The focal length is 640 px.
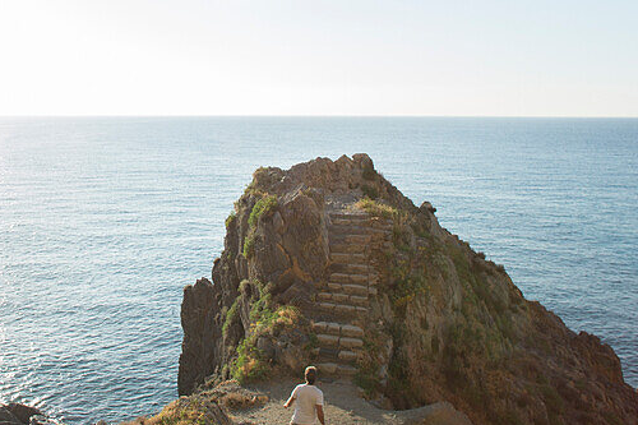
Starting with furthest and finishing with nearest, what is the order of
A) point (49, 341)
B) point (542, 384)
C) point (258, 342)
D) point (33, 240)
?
point (33, 240), point (49, 341), point (542, 384), point (258, 342)

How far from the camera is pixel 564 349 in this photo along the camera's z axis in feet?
90.2

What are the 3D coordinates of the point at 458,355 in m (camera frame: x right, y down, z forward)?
(4.21, 4.46, 22.63)

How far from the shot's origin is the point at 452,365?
73.4 feet

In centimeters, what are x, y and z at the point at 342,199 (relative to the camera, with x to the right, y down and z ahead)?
(76, -57, 2652)

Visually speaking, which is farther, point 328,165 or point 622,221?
point 622,221

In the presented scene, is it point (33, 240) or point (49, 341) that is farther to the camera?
point (33, 240)

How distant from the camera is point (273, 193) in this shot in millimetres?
25908

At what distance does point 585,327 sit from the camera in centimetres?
4456

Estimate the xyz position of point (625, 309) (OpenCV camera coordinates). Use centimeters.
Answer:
(1998, 613, 4929)

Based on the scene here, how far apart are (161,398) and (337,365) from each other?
1818cm

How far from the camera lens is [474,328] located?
2358cm

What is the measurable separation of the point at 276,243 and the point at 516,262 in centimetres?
4099

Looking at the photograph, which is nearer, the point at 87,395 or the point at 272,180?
the point at 272,180

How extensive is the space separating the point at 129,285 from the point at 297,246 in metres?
32.5

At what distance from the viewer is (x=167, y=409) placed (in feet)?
52.5

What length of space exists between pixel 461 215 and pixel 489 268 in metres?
53.3

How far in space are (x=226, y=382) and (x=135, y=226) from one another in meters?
54.2

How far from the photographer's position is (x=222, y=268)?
29.7 m

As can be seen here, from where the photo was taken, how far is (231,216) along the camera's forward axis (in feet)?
94.1

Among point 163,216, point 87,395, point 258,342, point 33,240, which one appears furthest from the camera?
point 163,216

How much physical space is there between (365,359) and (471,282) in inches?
316

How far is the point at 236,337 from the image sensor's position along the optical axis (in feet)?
79.1
